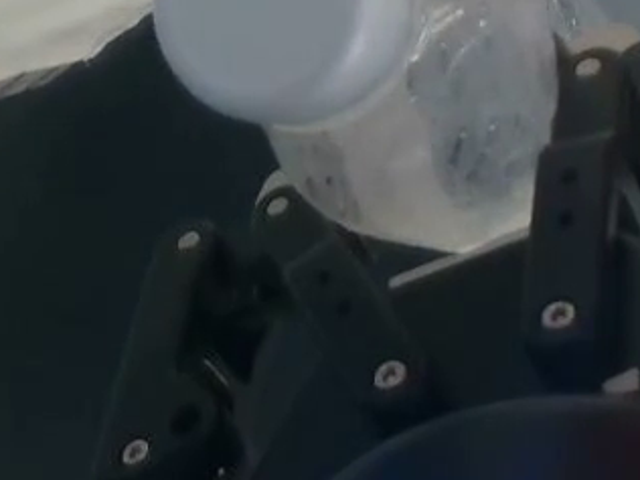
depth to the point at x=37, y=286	1.042 m.
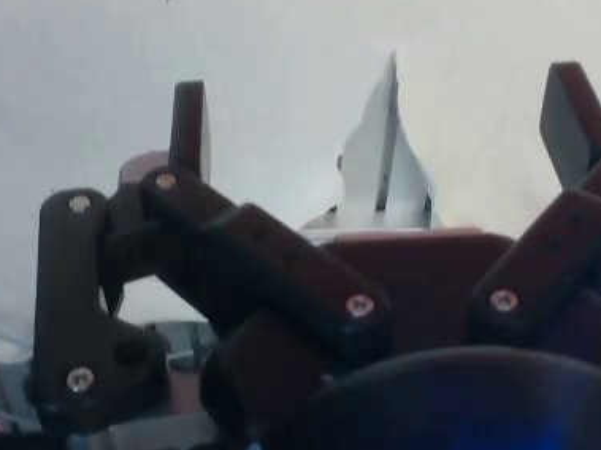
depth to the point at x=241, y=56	0.659 m.
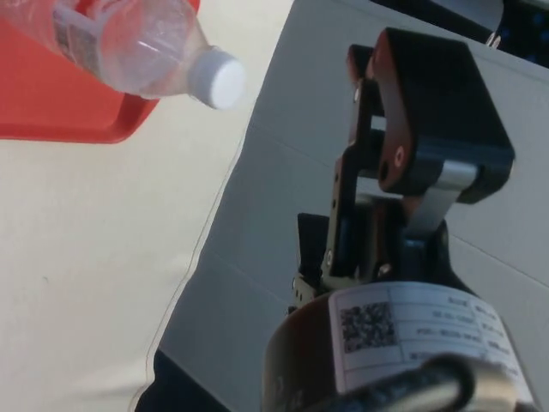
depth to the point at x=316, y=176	1.411 m.
